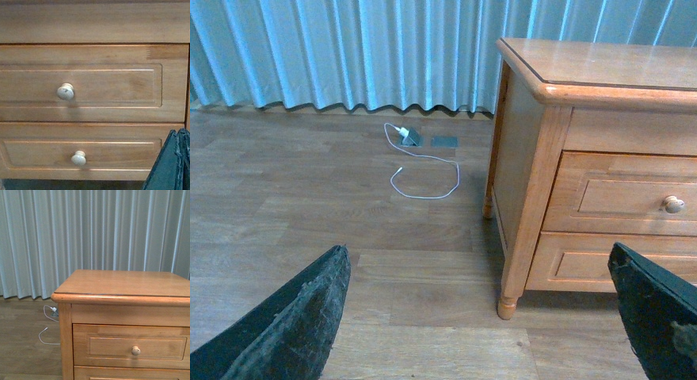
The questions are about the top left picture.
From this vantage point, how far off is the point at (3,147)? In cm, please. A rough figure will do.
59
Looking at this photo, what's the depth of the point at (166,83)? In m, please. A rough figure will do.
0.45
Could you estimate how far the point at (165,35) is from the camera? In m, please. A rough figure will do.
0.40
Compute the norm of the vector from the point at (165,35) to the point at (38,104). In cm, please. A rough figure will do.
24
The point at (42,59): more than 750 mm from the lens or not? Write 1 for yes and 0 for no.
0
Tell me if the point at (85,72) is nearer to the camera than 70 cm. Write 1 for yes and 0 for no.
1
